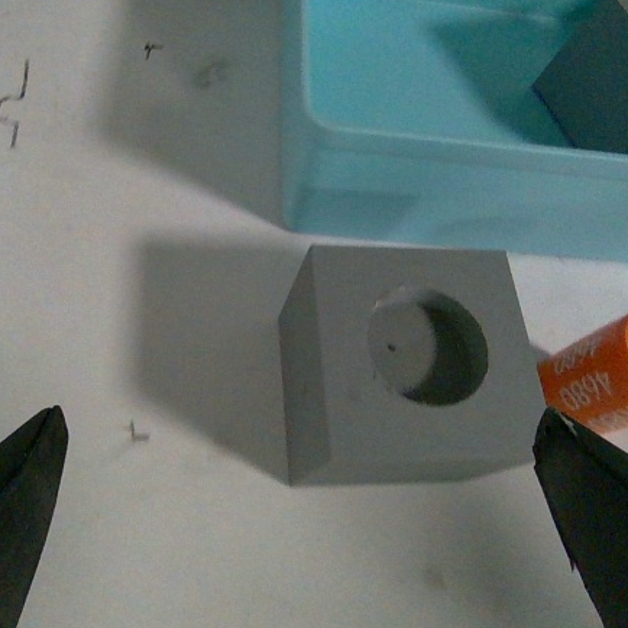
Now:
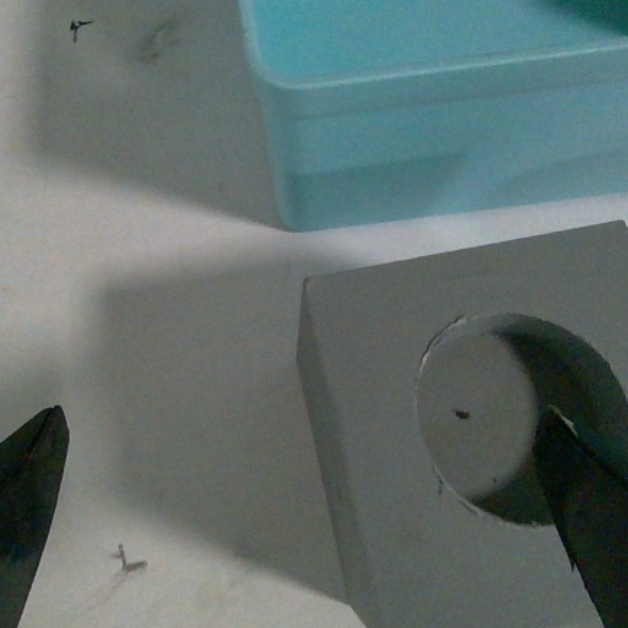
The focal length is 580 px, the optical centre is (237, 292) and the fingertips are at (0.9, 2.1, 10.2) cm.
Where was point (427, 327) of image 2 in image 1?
[381, 287]
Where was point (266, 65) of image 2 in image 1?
[313, 111]
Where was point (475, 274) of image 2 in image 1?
[414, 263]
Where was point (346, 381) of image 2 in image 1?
[328, 307]
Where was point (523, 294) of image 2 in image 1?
[440, 279]
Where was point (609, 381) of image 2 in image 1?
[479, 337]
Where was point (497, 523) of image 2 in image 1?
[403, 398]
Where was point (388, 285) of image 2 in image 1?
[361, 259]
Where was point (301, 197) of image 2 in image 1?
[306, 204]
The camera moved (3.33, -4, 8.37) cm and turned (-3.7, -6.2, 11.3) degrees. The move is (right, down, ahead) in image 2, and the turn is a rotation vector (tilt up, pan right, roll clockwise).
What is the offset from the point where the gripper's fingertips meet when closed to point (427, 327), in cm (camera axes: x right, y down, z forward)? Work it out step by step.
Same point in image 1: (381, 287)
Lens distortion: small
Without the rotation = (381, 287) rotated by (3.7, 6.2, -11.3) degrees = (442, 213)
Disparity in y = 213 − 327 = -114 px
Pixels from centre = 213 − 292 = -79 px
Depth = (focal length × move down − pixels from centre × move ahead) ÷ disparity = (580 × (-4) − (-79) × 8.37) ÷ (-114) = (-2320 − (-661.23)) ÷ (-114) = -1658.77 ÷ (-114) = 14.6 cm
Right of the camera = (x − centre x) × depth ÷ focal length = (427 − 237) × 14.6 ÷ 580 = 4.8 cm
Down from the camera = (y − centre y) × depth ÷ focal length = (327 − 292) × 14.6 ÷ 580 = 0.9 cm
From the fingertips = (right, down, depth) − fingertips = (4.8, 0.9, 14.6) − (0.9, 2.1, 10.2) = (3.9, -1.2, 4.4) cm
Is that point where the fingertips would close? no
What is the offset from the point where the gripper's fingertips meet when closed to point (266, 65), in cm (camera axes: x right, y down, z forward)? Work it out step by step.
Same point in image 1: (313, 111)
Lens distortion: small
Without the rotation = (313, 111) rotated by (3.7, 6.2, -11.3) degrees = (338, 47)
Disparity in x = 338 − 266 = 72 px
Pixels from centre = 338 − 237 = 101 px
Depth = (focal length × move right − pixels from centre × move ahead) ÷ disparity = (580 × 3.33 − 101 × 8.37) ÷ 72 = (1931.4 − 845.37) ÷ 72 = 1086.03 ÷ 72 = 15.1 cm
Right of the camera = (x − centre x) × depth ÷ focal length = (266 − 237) × 15.1 ÷ 580 = 0.8 cm
Down from the camera = (y − centre y) × depth ÷ focal length = (65 − 292) × 15.1 ÷ 580 = -5.9 cm
From the fingertips = (right, down, depth) − fingertips = (0.8, -5.9, 15.1) − (0.9, 2.1, 10.2) = (-0.1, -8.0, 4.9) cm
Is that point where the fingertips would close? no
